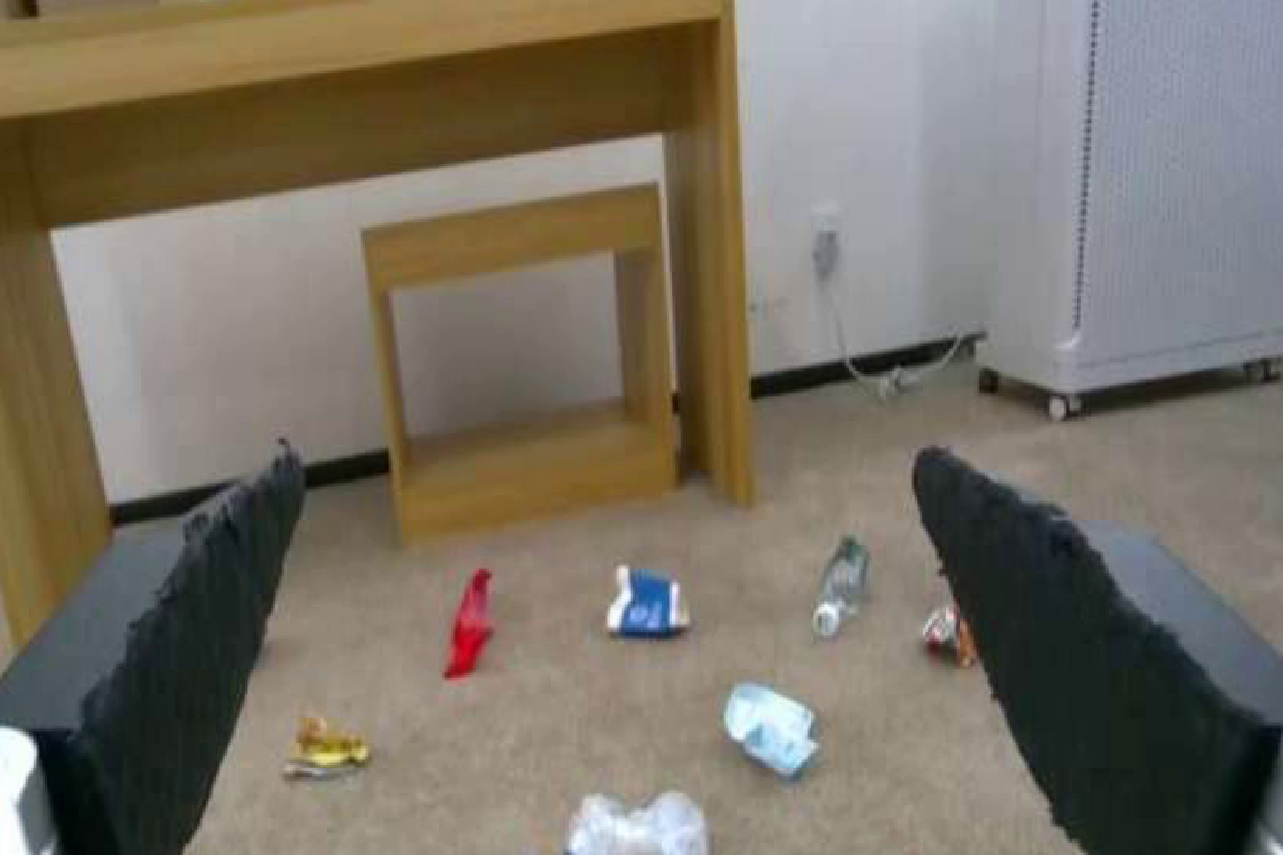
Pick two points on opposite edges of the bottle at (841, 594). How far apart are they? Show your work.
True size ≈ 14.3 cm
Edge pixels: (831, 637), (855, 538)
Size in pixels = sqrt((855 - 831)^2 + (637 - 538)^2) = 102 px
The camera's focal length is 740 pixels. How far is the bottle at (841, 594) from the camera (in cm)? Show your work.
Distance from the camera = focal length * true size / size in pixels = 740 * 14.3 / 102 = 103.7 cm
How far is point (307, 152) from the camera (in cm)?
151.2
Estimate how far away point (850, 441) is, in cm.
166.1
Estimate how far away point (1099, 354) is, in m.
1.559
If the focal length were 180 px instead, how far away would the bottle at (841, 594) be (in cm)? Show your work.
Distance from the camera = focal length * true size / size in pixels = 180 * 14.3 / 102 = 25.2 cm
